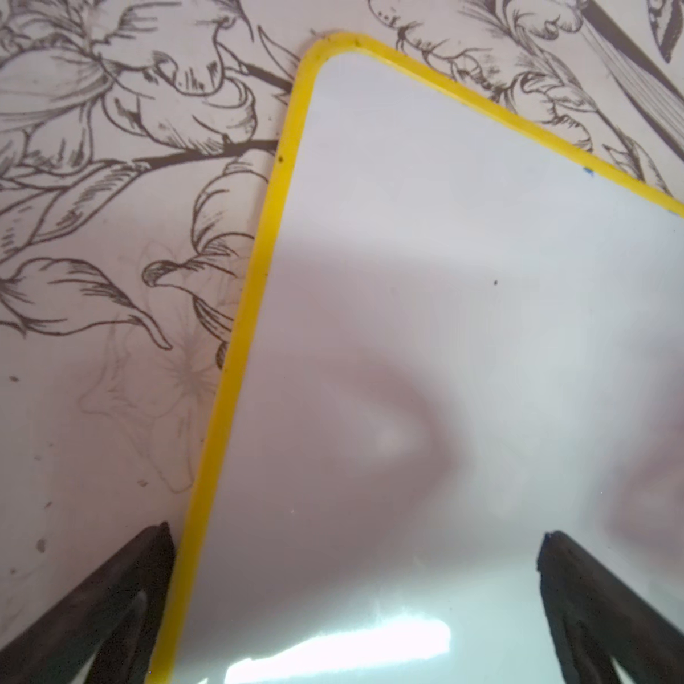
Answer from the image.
How far do I shift left or right to line up with the whiteboard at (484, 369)?
4.3 centimetres to the right

For the whiteboard, give the up-or-down offset from the gripper's boresight in the wrist image.
2.0 centimetres up

find the forward offset of the whiteboard from the fingertips along the approach axis
4.8 centimetres

